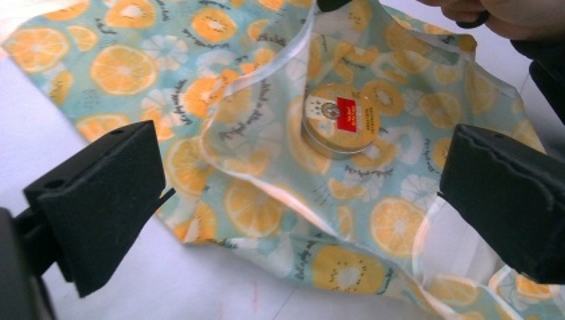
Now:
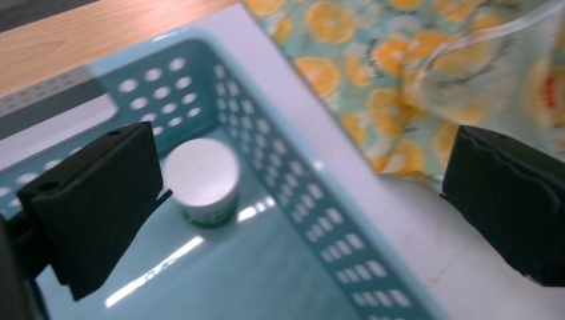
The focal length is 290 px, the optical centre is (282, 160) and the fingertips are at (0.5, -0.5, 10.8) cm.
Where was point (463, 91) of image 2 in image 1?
[243, 140]
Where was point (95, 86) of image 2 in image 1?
out of view
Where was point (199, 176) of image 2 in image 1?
out of view
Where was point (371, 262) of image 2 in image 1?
out of view
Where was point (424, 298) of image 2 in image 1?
out of view
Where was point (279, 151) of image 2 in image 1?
out of view
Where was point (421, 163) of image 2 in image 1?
[213, 229]
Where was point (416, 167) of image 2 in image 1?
[208, 234]
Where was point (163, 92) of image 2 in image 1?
out of view
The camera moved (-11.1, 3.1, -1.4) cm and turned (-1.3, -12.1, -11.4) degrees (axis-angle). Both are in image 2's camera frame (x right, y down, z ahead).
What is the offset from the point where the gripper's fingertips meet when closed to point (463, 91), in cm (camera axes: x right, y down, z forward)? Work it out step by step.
Same point in image 1: (243, 140)
Lens distortion: small
Corrected for the turn = (243, 140) rotated by (1.3, 12.1, 11.4) degrees = (309, 132)
Shift in x = 309 − 463 = -154 px
Pixels from centre = 309 − 282 = 27 px
Depth = (focal length × move right − pixels from centre × move ahead) ÷ shift = (290 × (-11.1) − 27 × (-1.4)) ÷ (-154) = (-3219 − (-37.8)) ÷ (-154) = -3181.2 ÷ (-154) = 20.7 cm
Right of the camera = (x − centre x) × depth ÷ focal length = (463 − 282) × 20.7 ÷ 290 = 12.9 cm
Down from the camera = (y − centre y) × depth ÷ focal length = (91 − 160) × 20.7 ÷ 290 = -4.9 cm
From the fingertips = (right, down, depth) − fingertips = (12.9, -4.9, 20.7) − (0.5, -0.5, 10.8) = (12.4, -4.4, 9.9) cm
Would the fingertips close on that exact spot? no
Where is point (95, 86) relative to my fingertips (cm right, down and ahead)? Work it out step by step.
Same point in image 1: out of view, so can't triangulate
Estimated depth ≈ 15.0 cm
Right of the camera = (x − centre x) × depth ÷ focal length = (95 − 282) × 15.0 ÷ 290 = -9.7 cm
Down from the camera = (y − centre y) × depth ÷ focal length = (86 − 160) × 15.0 ÷ 290 = -3.8 cm
From the fingertips = (right, down, depth) − fingertips = (-9.7, -3.8, 15.0) − (0.5, -0.5, 10.8) = (-10.2, -3.3, 4.2) cm
Would the fingertips close on that exact spot? no
